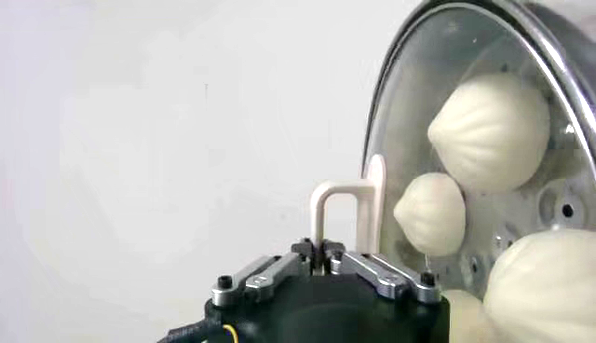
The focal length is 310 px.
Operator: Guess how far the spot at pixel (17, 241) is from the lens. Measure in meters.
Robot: 0.545 metres.
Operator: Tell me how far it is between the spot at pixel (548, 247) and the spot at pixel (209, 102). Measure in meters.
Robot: 0.507 metres.
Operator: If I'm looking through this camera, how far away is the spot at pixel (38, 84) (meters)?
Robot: 0.523 metres.
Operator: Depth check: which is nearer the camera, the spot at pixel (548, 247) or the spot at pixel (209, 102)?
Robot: The spot at pixel (548, 247).
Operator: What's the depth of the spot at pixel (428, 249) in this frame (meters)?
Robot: 0.271 metres.
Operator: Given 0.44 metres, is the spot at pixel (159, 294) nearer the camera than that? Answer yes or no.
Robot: No.
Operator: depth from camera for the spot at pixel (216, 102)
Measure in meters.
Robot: 0.533 metres.
